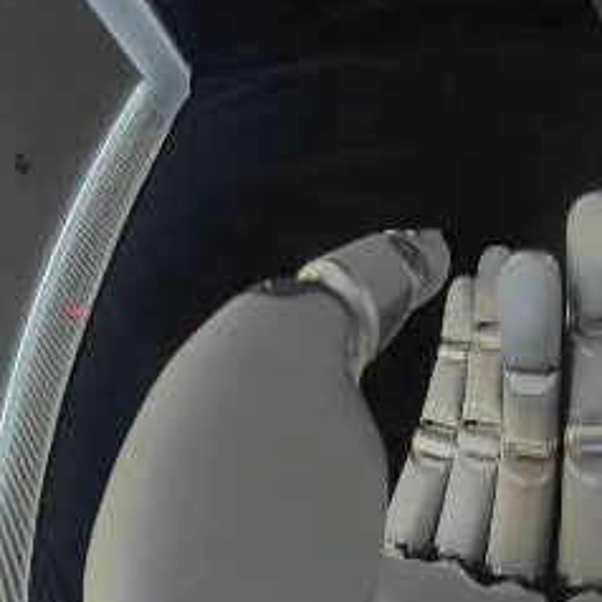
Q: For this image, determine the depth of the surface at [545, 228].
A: Close to 56.2 cm.
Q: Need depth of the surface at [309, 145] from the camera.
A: It's 101.0 cm away.
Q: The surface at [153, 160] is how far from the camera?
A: The surface at [153, 160] sits about 166.2 cm away.
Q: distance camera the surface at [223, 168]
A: Depth: 122.9 cm.
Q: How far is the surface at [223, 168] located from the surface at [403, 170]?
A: Best guess: 69.3 cm.
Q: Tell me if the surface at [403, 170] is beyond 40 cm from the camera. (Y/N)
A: Y
